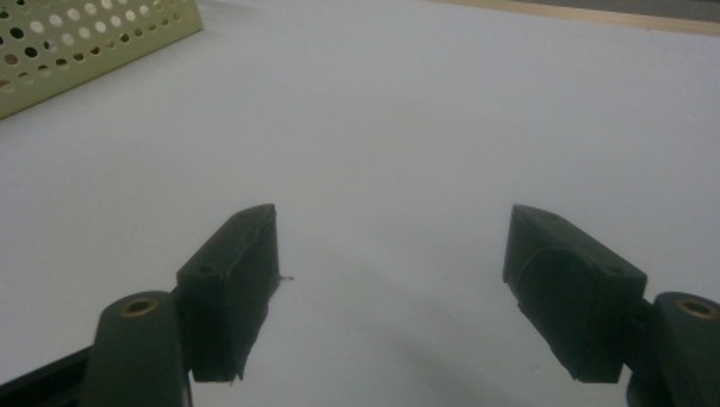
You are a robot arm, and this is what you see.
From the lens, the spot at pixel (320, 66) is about 0.321 metres away.
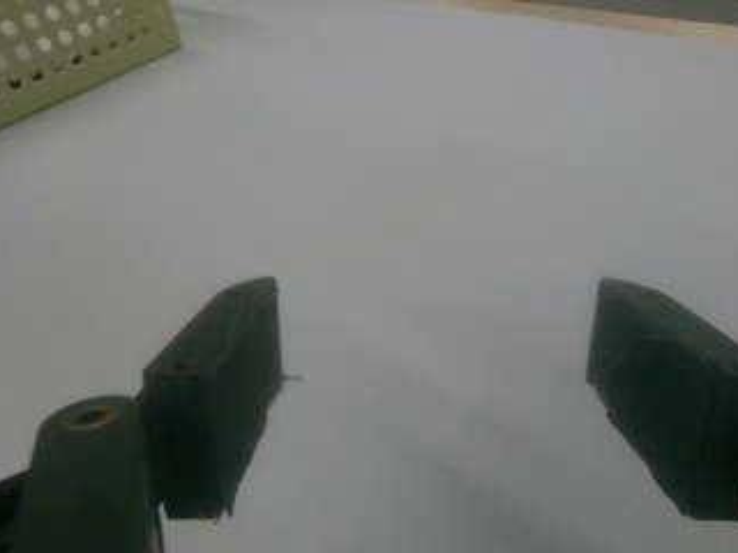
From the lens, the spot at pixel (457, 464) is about 0.145 metres away.
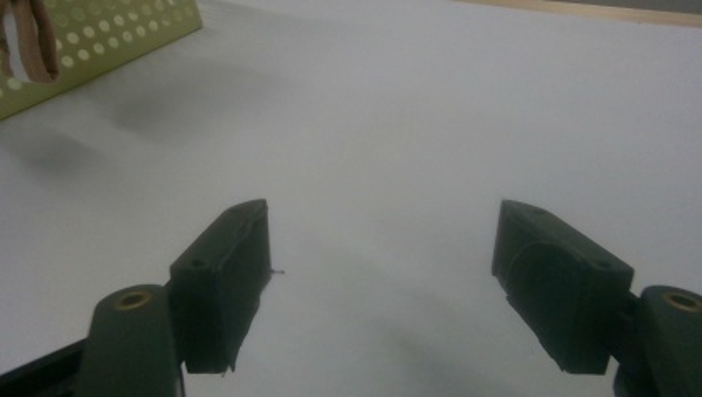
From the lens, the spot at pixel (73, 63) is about 0.330 metres away.
